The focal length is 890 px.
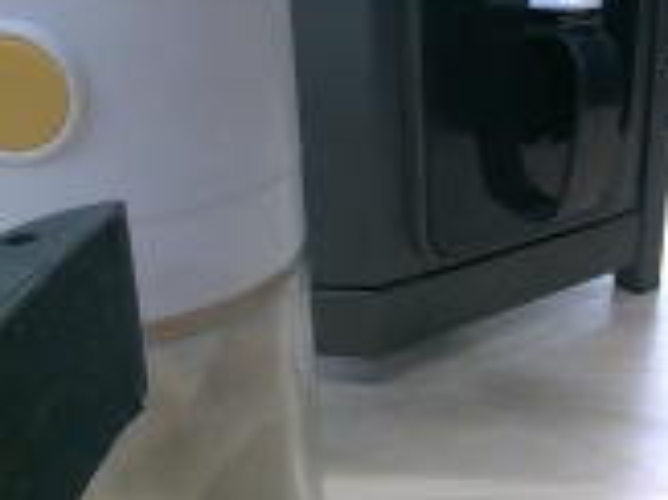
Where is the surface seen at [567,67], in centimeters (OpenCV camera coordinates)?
(5.4, -4.2, 19.8)

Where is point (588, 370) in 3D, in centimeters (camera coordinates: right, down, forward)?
(6.7, 3.2, 23.1)

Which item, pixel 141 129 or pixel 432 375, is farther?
pixel 432 375

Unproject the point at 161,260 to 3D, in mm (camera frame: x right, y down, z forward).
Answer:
(-20, 1, 110)

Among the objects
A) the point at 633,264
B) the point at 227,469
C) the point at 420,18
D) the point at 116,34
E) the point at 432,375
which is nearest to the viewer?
the point at 116,34

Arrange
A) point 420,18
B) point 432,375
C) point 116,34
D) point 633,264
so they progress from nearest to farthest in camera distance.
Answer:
point 116,34, point 420,18, point 432,375, point 633,264

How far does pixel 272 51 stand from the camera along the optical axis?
4.41 inches

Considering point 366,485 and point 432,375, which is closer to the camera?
point 366,485

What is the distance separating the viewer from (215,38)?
104 mm

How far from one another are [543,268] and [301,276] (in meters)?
0.129

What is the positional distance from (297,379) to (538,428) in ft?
0.312

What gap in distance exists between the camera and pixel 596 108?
19.7 centimetres

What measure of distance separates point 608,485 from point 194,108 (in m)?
0.128

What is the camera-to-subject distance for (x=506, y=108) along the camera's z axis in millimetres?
212

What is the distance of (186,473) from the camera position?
0.124 metres

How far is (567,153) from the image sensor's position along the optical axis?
21.8 centimetres

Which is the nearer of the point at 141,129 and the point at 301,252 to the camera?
the point at 141,129

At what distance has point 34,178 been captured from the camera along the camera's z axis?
10.4 cm

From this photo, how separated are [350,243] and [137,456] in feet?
0.327

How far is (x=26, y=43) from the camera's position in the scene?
0.098 meters

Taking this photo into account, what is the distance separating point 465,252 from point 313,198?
0.040m

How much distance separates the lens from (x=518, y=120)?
215mm
